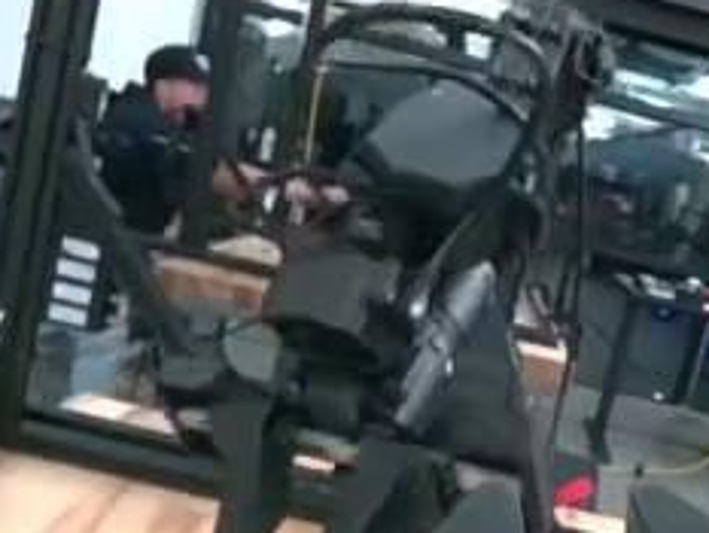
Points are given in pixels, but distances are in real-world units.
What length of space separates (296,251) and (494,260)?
9.4 cm

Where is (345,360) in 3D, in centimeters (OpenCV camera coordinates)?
(-0.3, 4.0, 41.9)

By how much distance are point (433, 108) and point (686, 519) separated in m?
0.364

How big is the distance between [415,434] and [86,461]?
1.568ft

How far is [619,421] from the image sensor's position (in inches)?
171.76

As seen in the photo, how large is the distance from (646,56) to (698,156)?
0.492 meters

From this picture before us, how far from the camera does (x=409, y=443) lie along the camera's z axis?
0.396 m

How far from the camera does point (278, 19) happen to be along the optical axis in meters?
3.868

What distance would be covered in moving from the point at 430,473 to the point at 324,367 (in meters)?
0.067

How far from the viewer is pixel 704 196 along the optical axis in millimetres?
4261

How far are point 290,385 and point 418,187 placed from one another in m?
0.101

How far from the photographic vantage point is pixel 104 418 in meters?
0.866

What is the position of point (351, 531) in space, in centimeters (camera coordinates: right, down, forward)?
(-0.1, 10.3, 38.2)

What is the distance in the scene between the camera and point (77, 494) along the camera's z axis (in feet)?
2.454

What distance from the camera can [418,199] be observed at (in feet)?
1.374

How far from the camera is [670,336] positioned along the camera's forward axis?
4365 millimetres

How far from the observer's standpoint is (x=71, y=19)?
0.770 metres

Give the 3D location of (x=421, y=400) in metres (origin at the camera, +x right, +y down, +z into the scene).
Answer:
(0.028, 0.055, 0.405)
